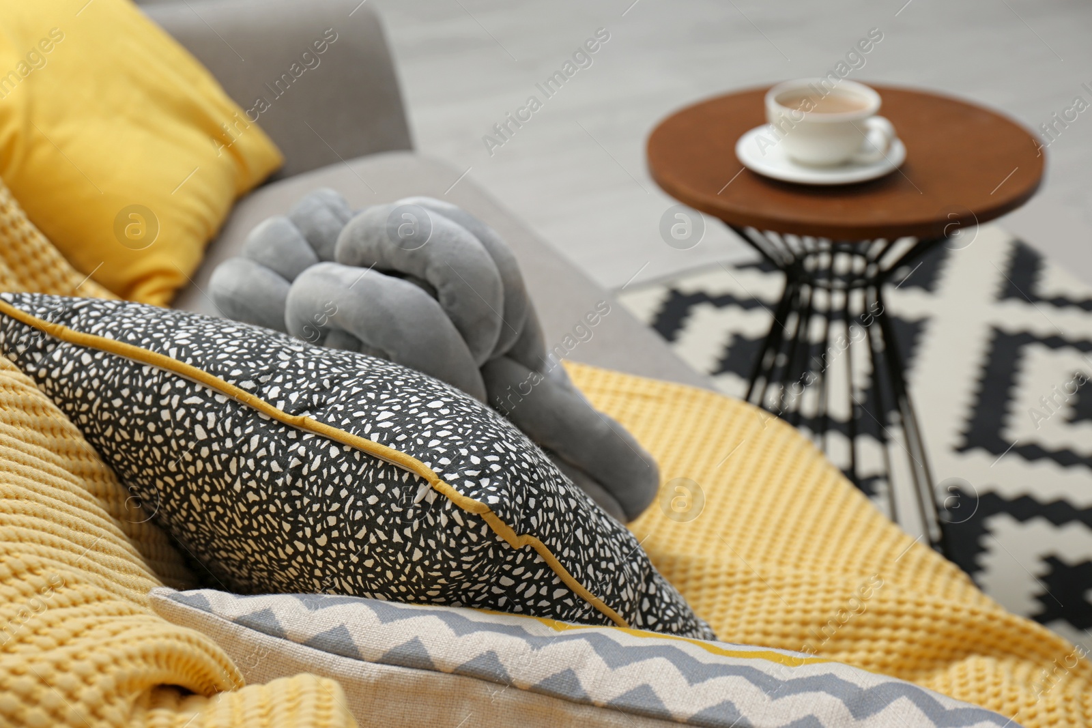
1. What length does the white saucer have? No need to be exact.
Approx. 14 centimetres.
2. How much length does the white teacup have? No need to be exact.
Approx. 12 centimetres.
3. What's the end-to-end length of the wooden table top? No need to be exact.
Approx. 36 centimetres.
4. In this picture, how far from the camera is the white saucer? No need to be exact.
Approx. 134 centimetres.
